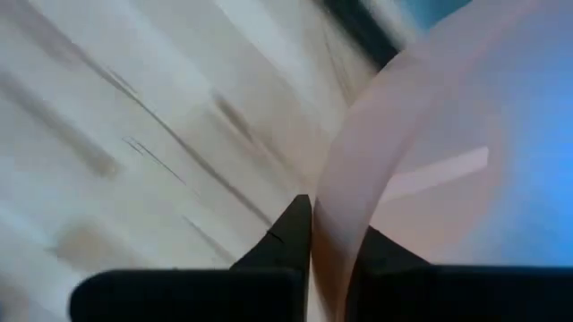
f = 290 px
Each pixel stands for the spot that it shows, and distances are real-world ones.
**How far would I have to move to get from point x=150, y=32 to point x=212, y=134 in a straight line? A rough figure will do.**
Approximately 9 cm

**closer one? point x=212, y=223 / point x=330, y=256**
Point x=330, y=256

**Find the distance between point x=237, y=60 and the camera. A rough figure will do.**
Approximately 23 cm

**What is the depth value of point x=212, y=134? A rough figure will do.**
Approximately 24 cm

**what's the real distance point x=330, y=256 to point x=219, y=149
A rough figure will do.**
Approximately 18 cm

